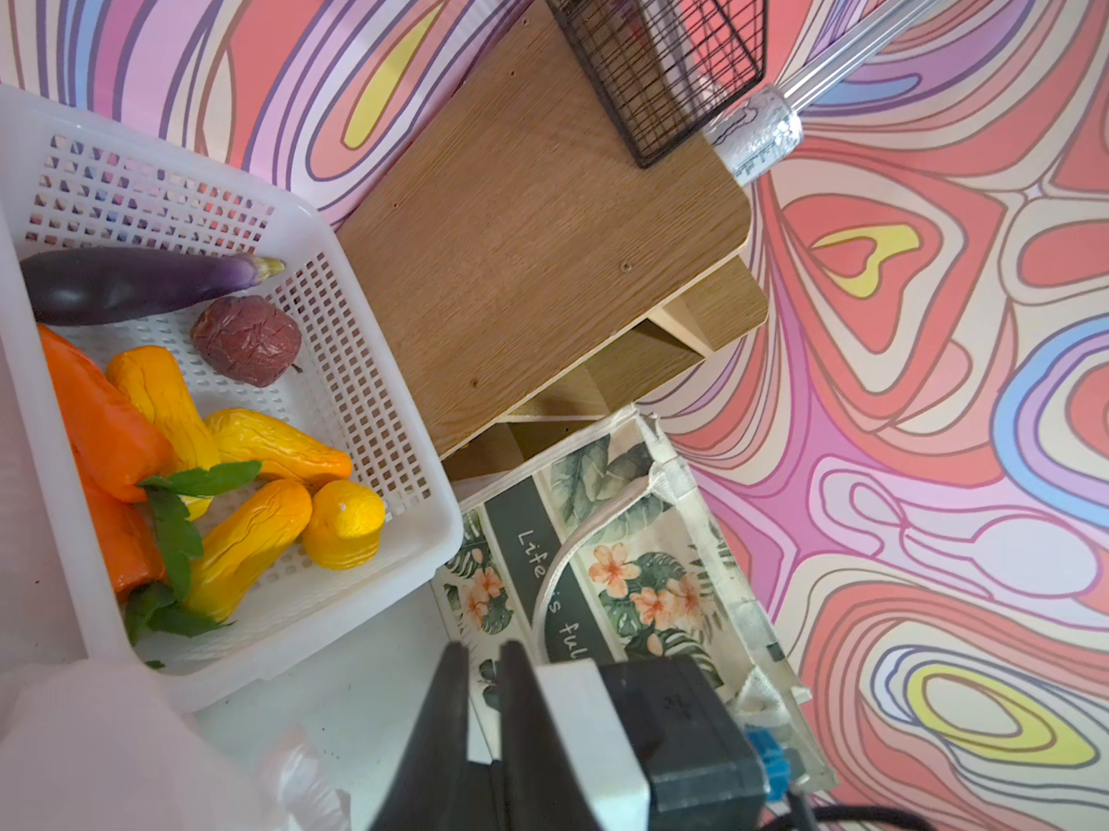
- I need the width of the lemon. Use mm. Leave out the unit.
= 55
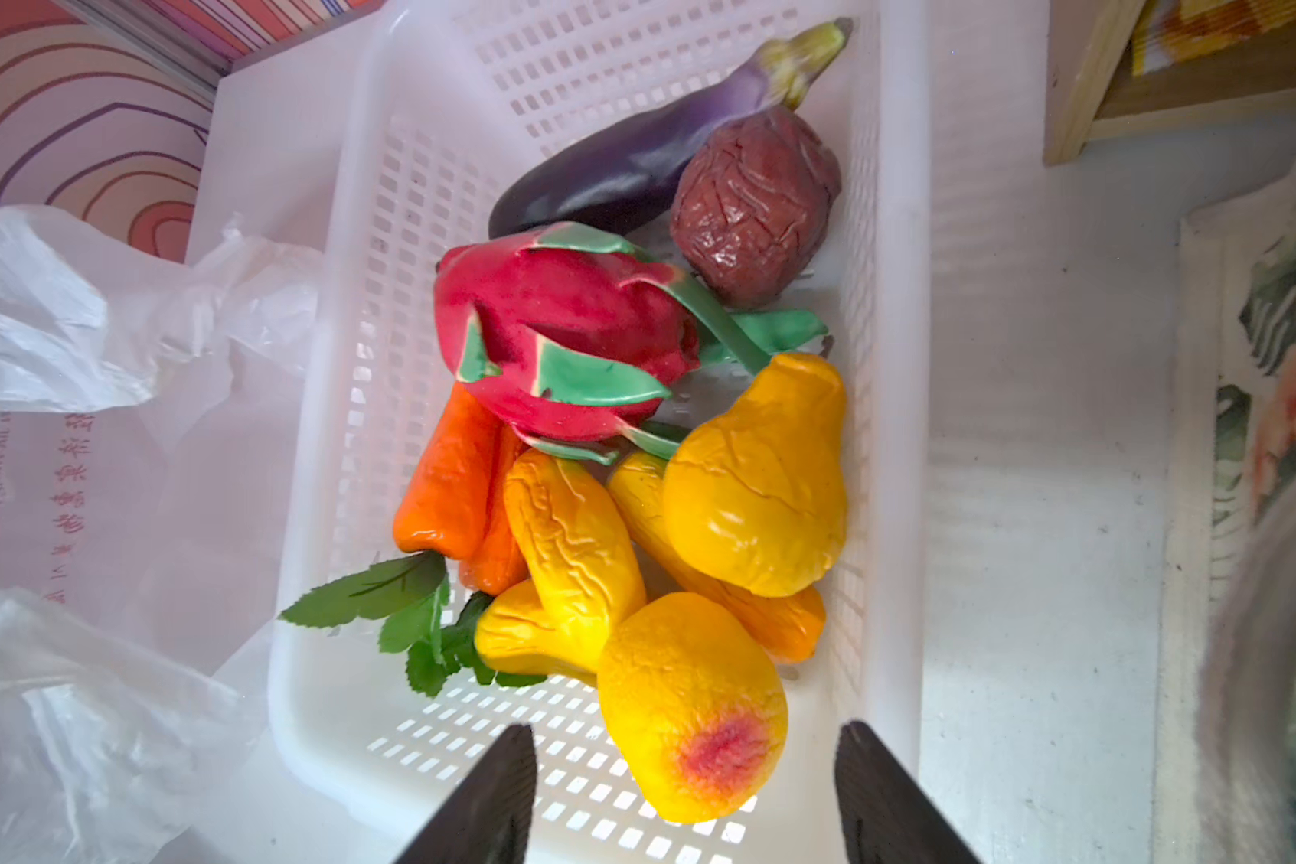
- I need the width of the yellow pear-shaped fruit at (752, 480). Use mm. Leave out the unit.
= 59
